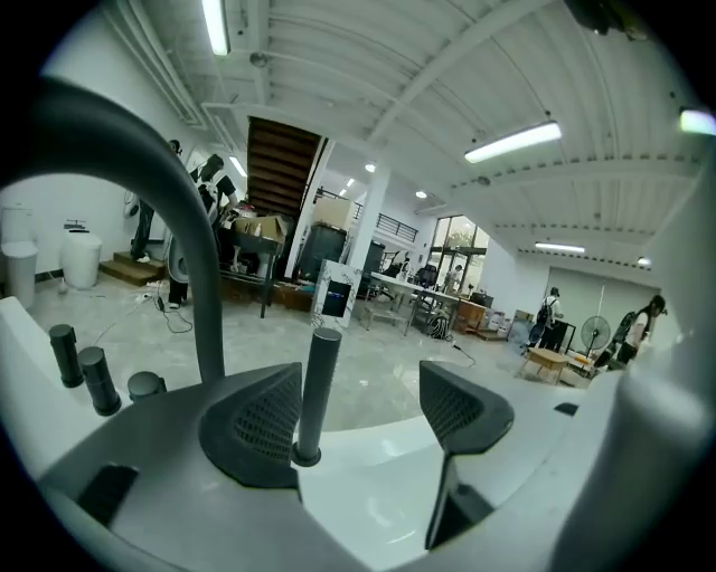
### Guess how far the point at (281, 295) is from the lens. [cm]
About 220.5 centimetres

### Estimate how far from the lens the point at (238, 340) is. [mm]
About 1212 millimetres

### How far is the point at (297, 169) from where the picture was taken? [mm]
About 2801 millimetres

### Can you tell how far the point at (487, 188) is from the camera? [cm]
About 225.0 centimetres

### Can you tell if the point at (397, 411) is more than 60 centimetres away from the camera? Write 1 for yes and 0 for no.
1

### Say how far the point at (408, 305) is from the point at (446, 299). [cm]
About 88.7 centimetres

